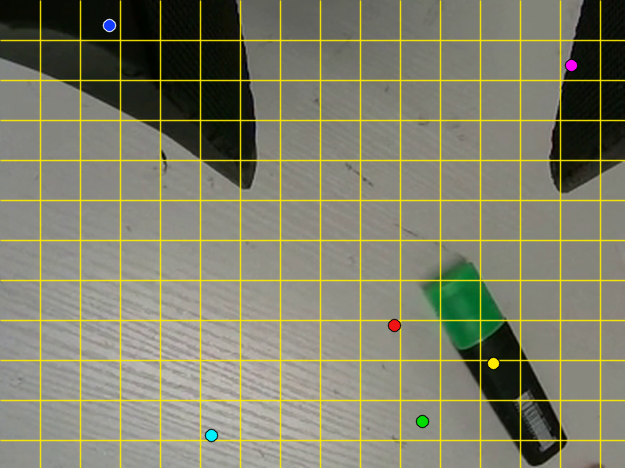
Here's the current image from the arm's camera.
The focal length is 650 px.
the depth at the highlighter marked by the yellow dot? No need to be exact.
29 cm
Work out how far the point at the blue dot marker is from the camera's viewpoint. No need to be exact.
7 cm
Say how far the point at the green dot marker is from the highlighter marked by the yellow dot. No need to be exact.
4 cm
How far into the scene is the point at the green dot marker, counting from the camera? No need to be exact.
30 cm
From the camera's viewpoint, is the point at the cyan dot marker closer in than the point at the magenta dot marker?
nope
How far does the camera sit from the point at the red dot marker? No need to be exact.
30 cm
